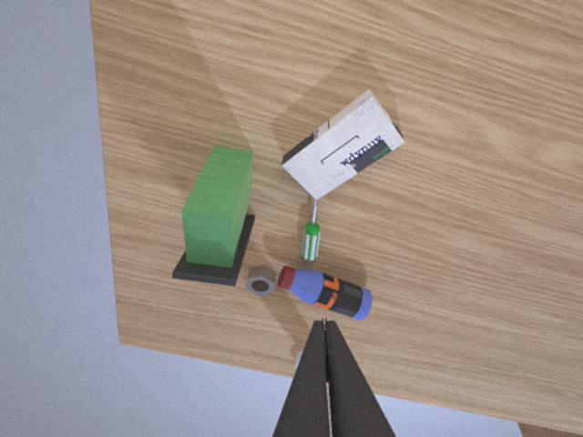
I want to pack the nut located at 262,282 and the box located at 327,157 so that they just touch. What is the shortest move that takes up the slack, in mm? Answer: 146mm
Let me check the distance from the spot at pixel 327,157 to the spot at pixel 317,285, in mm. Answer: 181mm
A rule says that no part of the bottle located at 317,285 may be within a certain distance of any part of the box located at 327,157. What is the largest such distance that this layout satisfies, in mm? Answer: 117mm
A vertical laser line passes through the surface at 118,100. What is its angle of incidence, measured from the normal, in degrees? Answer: 0 degrees
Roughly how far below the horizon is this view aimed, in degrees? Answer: 51 degrees
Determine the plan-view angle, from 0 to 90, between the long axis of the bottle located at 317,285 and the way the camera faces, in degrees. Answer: 70 degrees
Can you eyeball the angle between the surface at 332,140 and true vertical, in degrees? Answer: 90 degrees
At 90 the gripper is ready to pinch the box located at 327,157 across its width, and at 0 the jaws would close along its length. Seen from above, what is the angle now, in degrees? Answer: 41 degrees
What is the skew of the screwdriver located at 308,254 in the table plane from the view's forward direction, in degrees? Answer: 2 degrees
